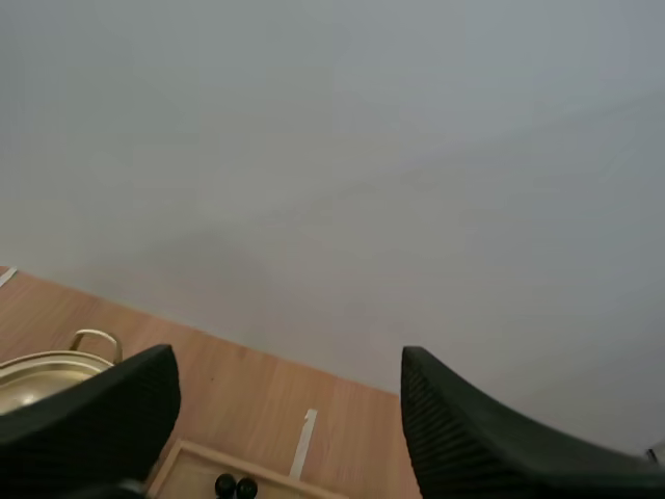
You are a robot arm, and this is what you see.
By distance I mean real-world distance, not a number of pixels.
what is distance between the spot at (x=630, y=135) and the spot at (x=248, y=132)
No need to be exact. ~29 cm
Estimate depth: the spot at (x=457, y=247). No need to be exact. ~37 cm
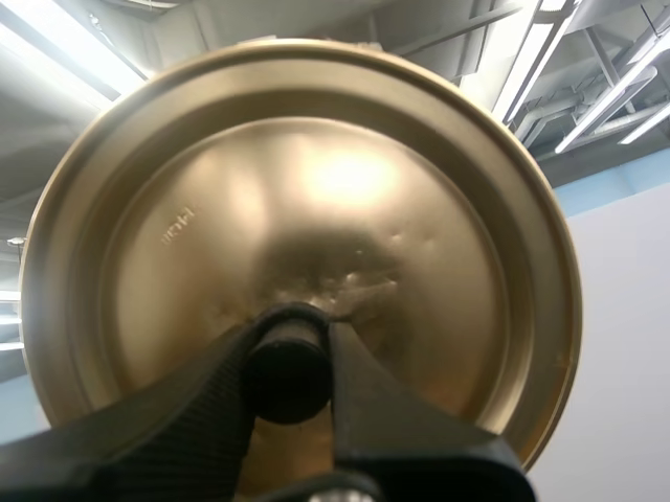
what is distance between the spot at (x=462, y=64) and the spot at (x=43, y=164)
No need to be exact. ~254 cm
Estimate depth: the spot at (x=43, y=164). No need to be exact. ~227 cm
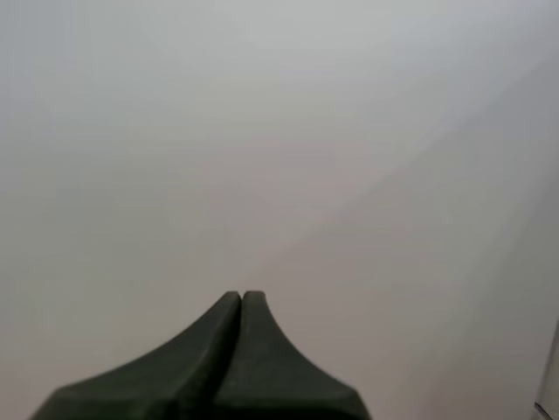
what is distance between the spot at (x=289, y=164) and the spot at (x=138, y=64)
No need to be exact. ~20 cm
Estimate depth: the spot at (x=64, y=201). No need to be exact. ~42 cm
